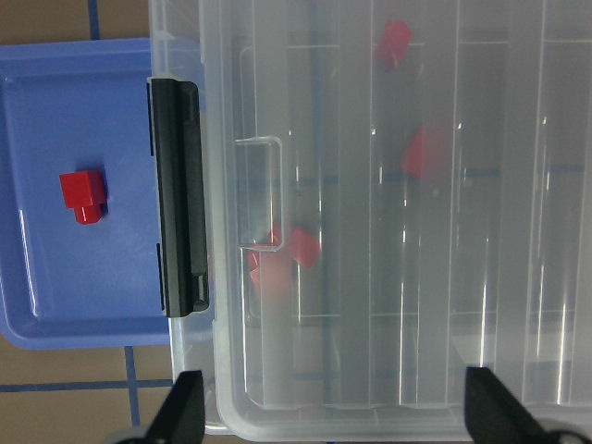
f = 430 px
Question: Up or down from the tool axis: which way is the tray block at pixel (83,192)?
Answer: Up.

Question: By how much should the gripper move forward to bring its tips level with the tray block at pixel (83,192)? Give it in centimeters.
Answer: About 30.2 cm.

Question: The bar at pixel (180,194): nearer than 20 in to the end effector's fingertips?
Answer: Yes.

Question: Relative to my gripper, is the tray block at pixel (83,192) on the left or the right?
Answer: Left.

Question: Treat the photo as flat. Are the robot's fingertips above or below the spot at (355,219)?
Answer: Below.

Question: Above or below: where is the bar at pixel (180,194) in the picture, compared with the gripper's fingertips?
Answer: Above.

